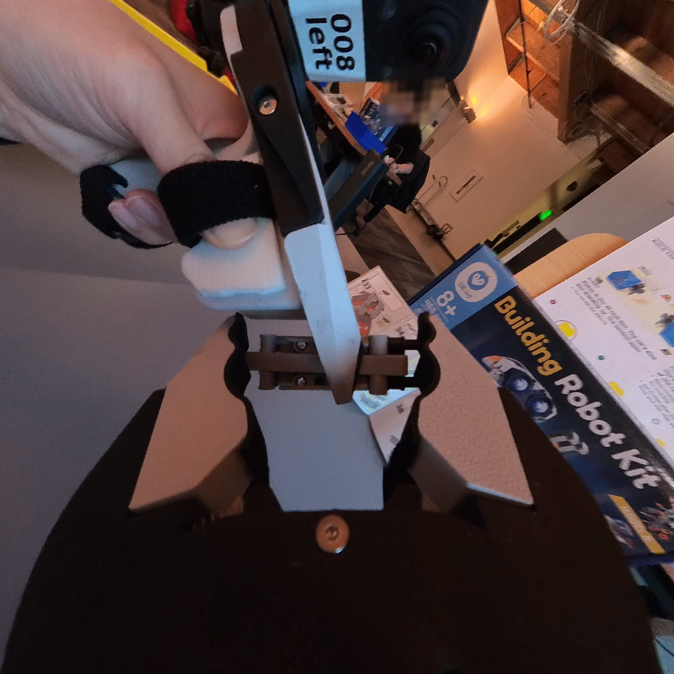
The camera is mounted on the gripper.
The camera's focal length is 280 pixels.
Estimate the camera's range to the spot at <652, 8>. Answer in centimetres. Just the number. 308.7
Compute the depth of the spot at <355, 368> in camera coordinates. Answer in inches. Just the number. 4.3
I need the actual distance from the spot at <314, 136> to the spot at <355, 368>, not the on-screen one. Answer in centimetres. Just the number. 9.9
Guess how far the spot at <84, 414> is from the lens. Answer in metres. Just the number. 0.185
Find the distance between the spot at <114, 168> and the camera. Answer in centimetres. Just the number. 12.9
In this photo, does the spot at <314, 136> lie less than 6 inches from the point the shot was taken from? yes
